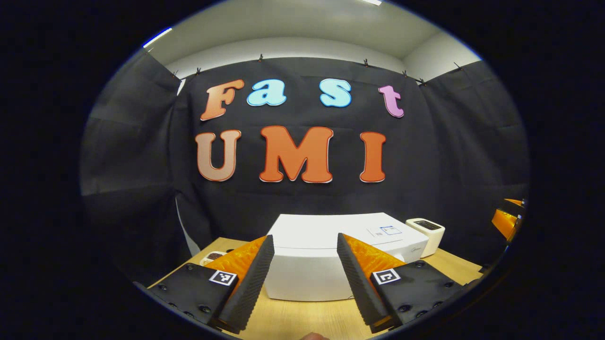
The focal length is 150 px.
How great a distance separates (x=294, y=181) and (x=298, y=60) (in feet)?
3.179

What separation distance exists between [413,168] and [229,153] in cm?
103.1

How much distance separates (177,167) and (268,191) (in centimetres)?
62.9

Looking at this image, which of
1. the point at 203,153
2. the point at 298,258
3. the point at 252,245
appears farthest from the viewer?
the point at 203,153

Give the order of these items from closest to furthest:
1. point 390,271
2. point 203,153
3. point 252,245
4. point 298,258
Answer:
point 390,271 < point 252,245 < point 298,258 < point 203,153

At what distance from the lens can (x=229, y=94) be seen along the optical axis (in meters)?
0.750

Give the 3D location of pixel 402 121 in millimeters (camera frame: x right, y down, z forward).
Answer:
(614, -347, 726)

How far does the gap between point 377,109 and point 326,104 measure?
0.314 metres

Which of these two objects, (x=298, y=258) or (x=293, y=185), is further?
(x=293, y=185)

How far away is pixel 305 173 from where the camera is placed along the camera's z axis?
754mm

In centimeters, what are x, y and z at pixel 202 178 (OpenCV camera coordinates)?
(-58.3, 4.7, 74.5)

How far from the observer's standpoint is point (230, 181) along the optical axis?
0.749 metres

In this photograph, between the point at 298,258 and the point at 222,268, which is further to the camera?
the point at 298,258

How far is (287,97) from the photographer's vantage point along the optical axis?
0.766m

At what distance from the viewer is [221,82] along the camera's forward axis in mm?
758

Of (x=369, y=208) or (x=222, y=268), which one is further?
(x=369, y=208)

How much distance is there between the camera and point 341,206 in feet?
2.475

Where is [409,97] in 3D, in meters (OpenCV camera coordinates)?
(0.745, -0.583, 0.736)

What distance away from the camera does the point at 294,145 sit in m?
0.741

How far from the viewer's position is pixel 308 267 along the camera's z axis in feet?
0.798

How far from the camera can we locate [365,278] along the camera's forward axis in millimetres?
62

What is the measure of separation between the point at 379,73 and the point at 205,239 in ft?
6.205

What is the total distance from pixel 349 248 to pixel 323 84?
3.145 ft
